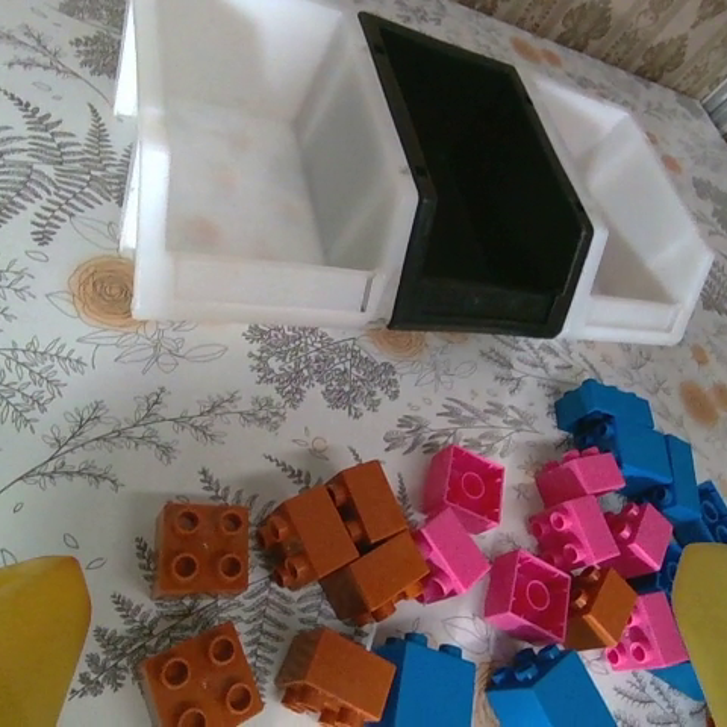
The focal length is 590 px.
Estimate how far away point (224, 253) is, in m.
0.304
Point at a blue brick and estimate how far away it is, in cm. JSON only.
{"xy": [547, 689], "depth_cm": 23.6}
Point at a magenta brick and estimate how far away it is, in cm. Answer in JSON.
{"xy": [526, 599], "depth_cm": 26.4}
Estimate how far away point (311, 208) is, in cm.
34.8
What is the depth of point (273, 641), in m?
0.228
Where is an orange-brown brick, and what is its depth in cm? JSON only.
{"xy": [330, 677], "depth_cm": 20.1}
